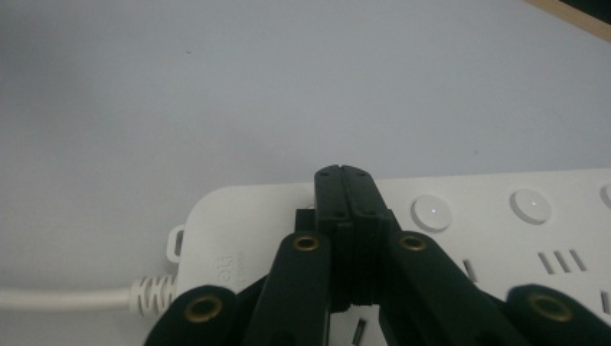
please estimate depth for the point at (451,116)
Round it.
Approx. 20 cm
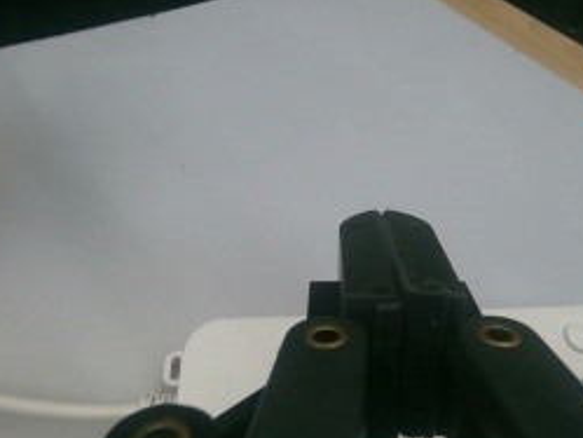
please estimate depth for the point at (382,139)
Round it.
Approx. 36 cm
